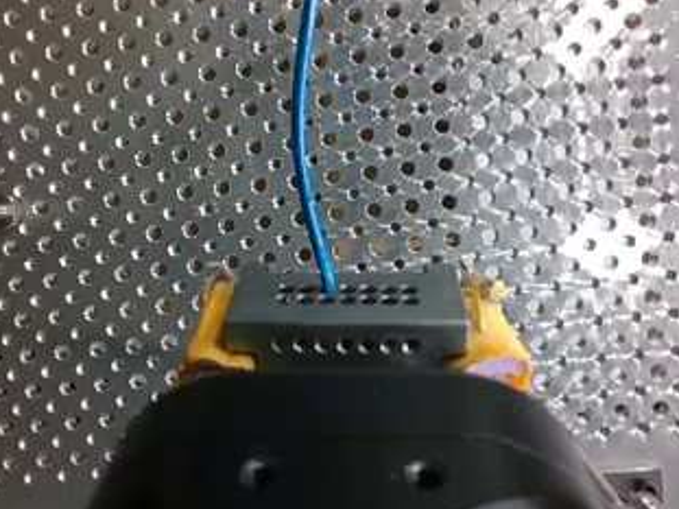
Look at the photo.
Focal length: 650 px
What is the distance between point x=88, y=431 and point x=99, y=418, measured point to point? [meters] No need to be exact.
0.01 meters
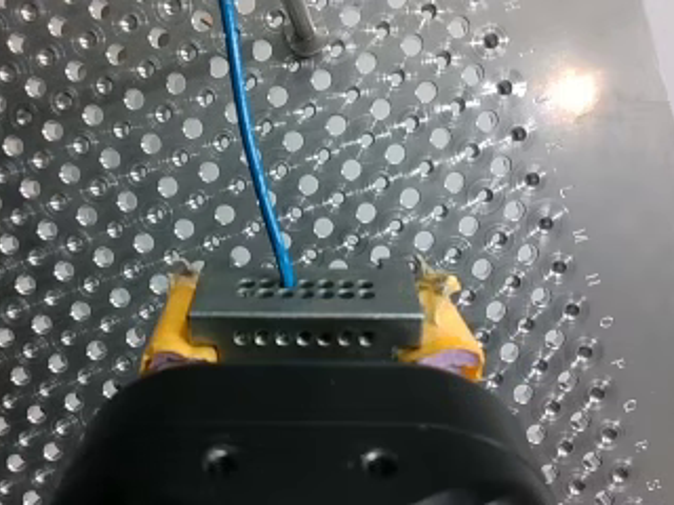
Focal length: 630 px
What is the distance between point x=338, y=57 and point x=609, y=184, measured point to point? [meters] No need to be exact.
0.13 meters
